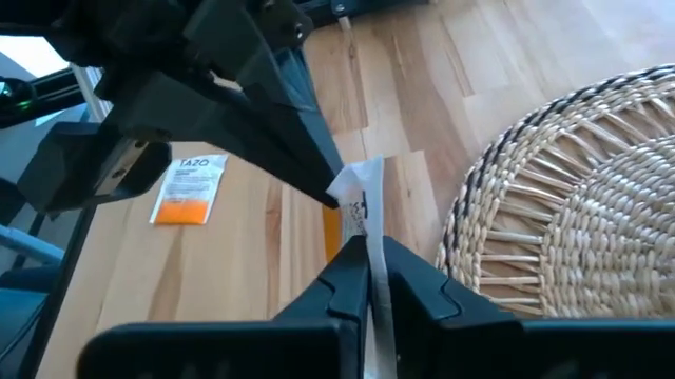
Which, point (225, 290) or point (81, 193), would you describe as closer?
point (81, 193)

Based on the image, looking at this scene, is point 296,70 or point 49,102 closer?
point 296,70

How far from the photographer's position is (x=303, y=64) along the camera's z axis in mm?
151

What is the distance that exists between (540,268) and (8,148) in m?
2.584

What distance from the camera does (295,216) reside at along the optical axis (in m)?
0.300

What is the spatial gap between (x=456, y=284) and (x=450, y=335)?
21mm

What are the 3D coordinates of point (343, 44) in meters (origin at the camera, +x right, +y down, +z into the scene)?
(-0.001, -0.171, 0.403)

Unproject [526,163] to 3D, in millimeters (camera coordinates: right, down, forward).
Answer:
(139, -20, 260)

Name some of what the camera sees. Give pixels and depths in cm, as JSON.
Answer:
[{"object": "round woven mat", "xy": [571, 211], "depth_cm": 23.3}]

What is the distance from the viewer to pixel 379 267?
0.292ft

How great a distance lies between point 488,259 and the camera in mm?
232

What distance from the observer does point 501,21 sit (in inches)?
13.75

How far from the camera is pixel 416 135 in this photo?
307 mm

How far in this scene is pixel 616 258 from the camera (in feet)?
0.691

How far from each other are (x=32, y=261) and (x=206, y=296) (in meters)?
1.098

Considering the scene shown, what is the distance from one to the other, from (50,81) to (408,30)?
55.2cm

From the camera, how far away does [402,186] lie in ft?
0.935

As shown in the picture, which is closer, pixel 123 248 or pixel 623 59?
pixel 623 59
